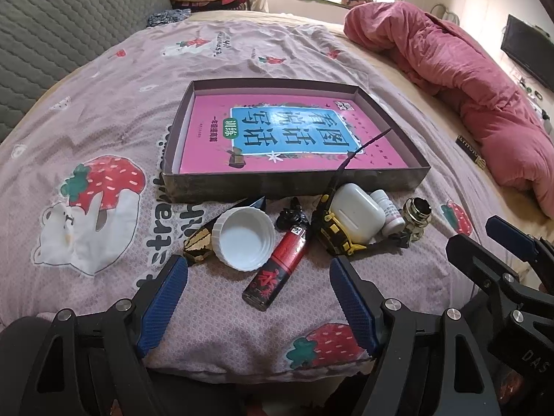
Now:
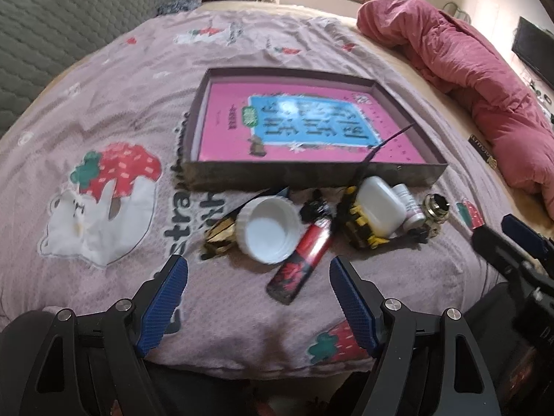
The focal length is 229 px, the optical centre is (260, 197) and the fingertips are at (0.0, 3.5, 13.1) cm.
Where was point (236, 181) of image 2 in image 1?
[215, 192]
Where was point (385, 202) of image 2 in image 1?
[363, 208]
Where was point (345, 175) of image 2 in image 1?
[321, 183]
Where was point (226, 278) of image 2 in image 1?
[203, 285]
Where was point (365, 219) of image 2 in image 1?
[339, 226]
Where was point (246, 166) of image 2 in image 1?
[225, 177]
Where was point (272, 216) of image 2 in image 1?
[246, 225]
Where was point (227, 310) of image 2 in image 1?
[205, 315]
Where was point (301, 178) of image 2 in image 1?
[278, 187]
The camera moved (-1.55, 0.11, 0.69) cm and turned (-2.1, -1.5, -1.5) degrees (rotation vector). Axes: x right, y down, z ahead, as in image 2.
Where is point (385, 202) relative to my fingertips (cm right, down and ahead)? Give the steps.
In image 1: (363, 208)
Lens distortion: too large to triangulate
Depth ≈ 19.1 cm
Right of the camera ≈ 11.7 cm
Down from the camera ≈ 0.5 cm
From the fingertips = (right, down, depth) - fingertips = (11.7, 0.5, 19.1) - (0.0, 3.5, 13.1) = (11.7, -3.0, 6.0) cm
Would closing now pinch that exact spot? no
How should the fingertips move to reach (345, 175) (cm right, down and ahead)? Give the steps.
In image 1: (321, 183)
Lens distortion: too large to triangulate
Depth ≈ 20.7 cm
Right of the camera ≈ 8.0 cm
Down from the camera ≈ -2.1 cm
From the fingertips = (right, down, depth) - fingertips = (8.0, -2.1, 20.7) - (0.0, 3.5, 13.1) = (8.0, -5.6, 7.6) cm
Would closing now pinch that exact spot? no
